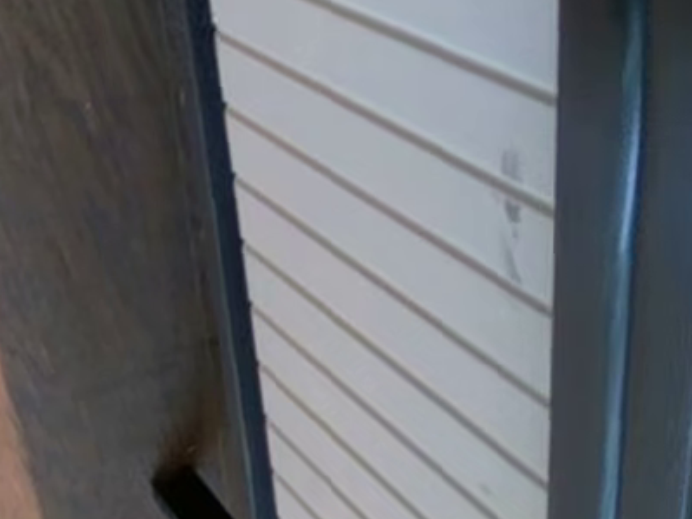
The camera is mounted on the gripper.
Report the depth value at the bar handle at pixel (647, 139). Reply in plain English. The bar handle at pixel (647, 139) appears at a camera distance of 0.149 m.
between the point at (330, 120) and the point at (99, 242) which is further from camera
Reply in plain English. Ranking the point at (330, 120) and the point at (99, 242) by depth, the farther comes out as the point at (99, 242).
Give the depth of the point at (337, 177) relative to the camera. Reply in plain English. The point at (337, 177) appears at a camera distance of 0.246 m.
Depth check: is the point at (340, 422) in front of the point at (594, 167) from the camera's point of view? Yes or no? No
